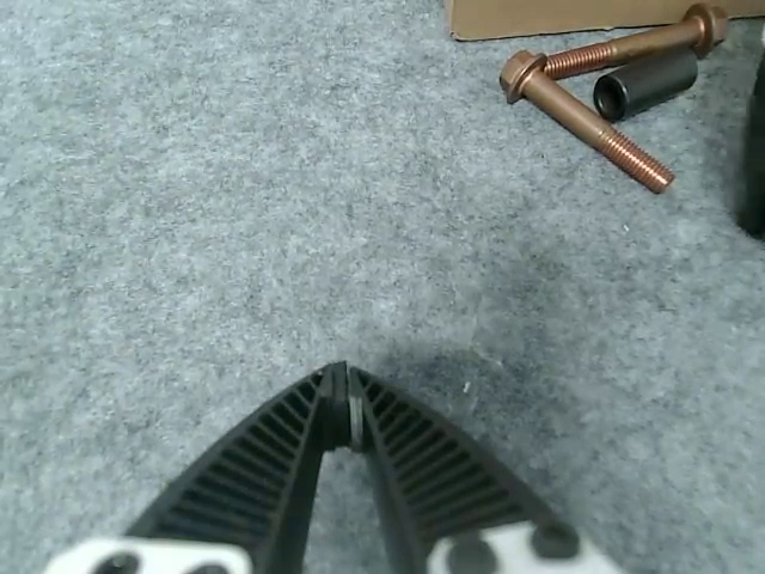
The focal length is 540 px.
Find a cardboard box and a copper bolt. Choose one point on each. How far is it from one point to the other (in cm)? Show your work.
Cardboard box: at (473, 18), depth ≈ 22.3 cm
Copper bolt: at (521, 80), depth ≈ 20.6 cm
Gap across the image ≈ 3.5 cm
Depth gap = 22.3 - 20.6 = 1.7 cm
Straight-line distance = √(gap across the image² + depth gap²) = √(3.5² + 1.7²) = 3.9 cm
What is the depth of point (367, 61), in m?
0.23
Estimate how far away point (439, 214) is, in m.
0.19
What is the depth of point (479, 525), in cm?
8.3
